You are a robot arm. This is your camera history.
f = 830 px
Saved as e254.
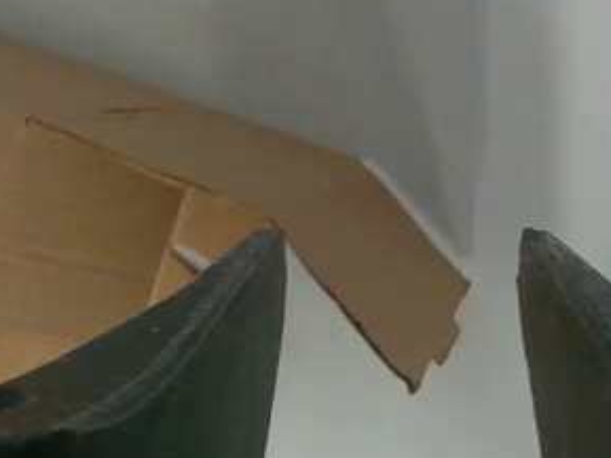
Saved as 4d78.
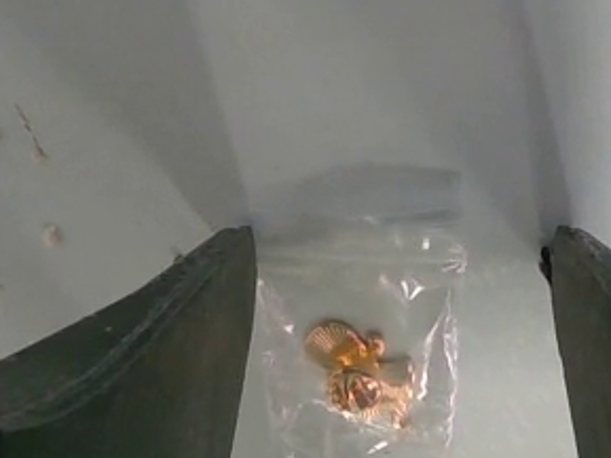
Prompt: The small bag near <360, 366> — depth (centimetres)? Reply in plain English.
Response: Depth: 17 centimeters.

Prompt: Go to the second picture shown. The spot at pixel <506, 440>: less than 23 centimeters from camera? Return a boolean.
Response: true

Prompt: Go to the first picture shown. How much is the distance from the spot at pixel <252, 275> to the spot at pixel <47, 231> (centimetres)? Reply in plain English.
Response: About 9 centimeters apart.

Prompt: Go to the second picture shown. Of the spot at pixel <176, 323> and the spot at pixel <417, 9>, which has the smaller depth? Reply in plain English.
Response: The nearer one is the spot at pixel <176, 323>.

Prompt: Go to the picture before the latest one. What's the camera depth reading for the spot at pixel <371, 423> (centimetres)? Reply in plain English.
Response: That's 30 centimeters.

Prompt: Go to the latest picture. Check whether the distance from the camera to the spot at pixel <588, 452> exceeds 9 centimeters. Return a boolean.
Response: true

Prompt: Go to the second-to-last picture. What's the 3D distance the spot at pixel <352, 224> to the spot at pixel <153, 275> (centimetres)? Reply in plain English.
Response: They're about 5 centimeters apart.

